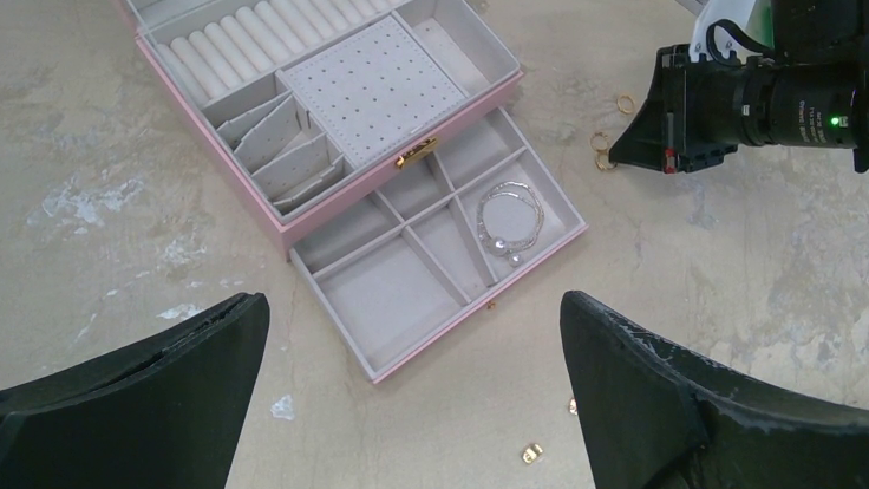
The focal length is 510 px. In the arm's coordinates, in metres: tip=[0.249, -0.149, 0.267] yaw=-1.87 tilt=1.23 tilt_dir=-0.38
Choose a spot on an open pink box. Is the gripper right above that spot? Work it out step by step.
Open pink box: pixel (385, 294)
Going straight down, the gripper lands at: (350, 376)
Offset right in the image ≈ 0.023 m
Offset up in the image ≈ 0.061 m
Image right, in the arm's axes = (cos(yaw), sin(yaw)) = (cos(-1.87), sin(-1.87)) = (-0.295, -0.956)
Image up, in the arm's axes = (-sin(yaw), cos(yaw)) = (0.956, -0.295)
Move = offset right · image right + offset up · image up = 0.023 · (-0.295, -0.956) + 0.061 · (0.956, -0.295) = (0.052, -0.040) m
New position = tip + move = (0.249, -0.149) + (0.052, -0.040) = (0.301, -0.189) m
Distance to move = √(0.052² + (-0.040)²) = 0.066 m
Lined up (within 0.02 m)? 0.066 ≥ 0.02, so no
